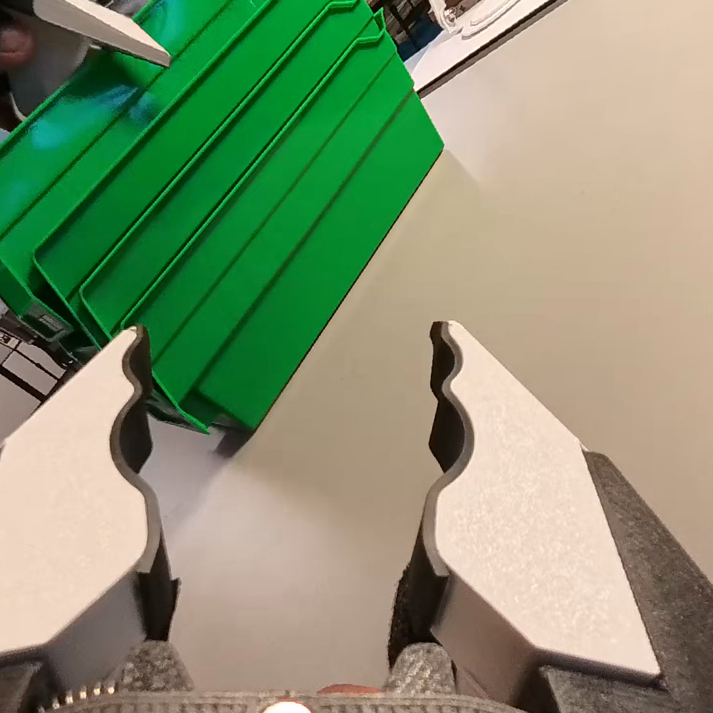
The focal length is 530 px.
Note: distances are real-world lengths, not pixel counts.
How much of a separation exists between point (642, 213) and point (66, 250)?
0.24 metres

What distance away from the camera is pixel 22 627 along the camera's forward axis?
5.7 centimetres

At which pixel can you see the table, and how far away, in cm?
(650,288), 19.6 cm

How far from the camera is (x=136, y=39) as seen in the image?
0.820 feet

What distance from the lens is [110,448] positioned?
0.09 meters

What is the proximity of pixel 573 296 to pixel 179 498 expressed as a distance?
24.9 centimetres

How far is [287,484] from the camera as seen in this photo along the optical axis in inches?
10.07

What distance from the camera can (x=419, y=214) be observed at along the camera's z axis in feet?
1.21

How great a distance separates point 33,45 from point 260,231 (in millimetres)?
139

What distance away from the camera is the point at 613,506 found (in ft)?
0.28

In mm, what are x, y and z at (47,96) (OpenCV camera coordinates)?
(-158, -131, 252)

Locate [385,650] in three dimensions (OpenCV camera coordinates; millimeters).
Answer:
(7, 91, 162)

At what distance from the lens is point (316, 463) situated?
9.90 inches

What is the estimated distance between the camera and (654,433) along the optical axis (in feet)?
0.52
